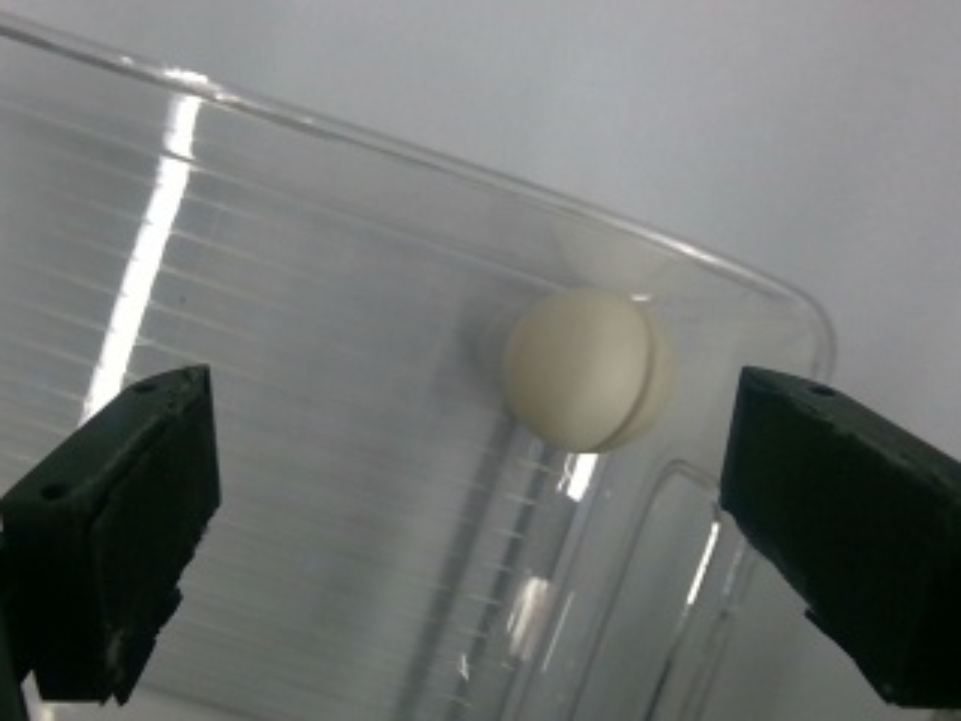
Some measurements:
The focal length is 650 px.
(1) Determine the physical width of the ball.
Solution: roughly 3.7 cm
